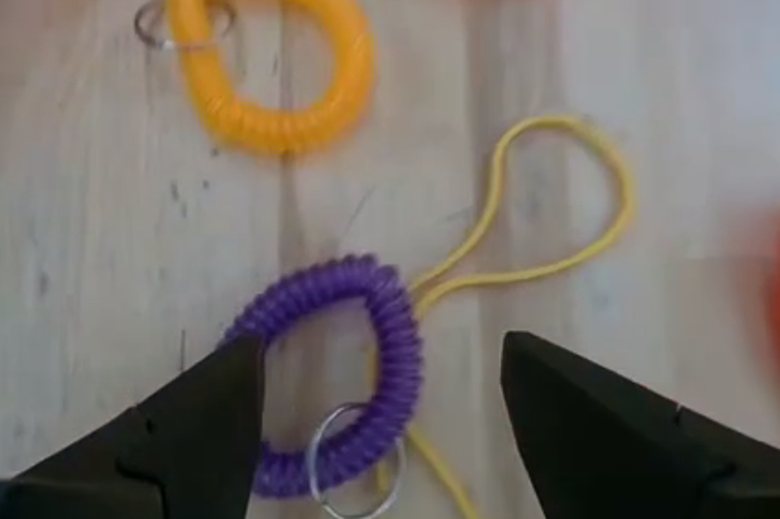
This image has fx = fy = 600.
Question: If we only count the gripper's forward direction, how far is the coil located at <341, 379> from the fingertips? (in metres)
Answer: 0.032 m

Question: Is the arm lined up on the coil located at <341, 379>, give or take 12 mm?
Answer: No

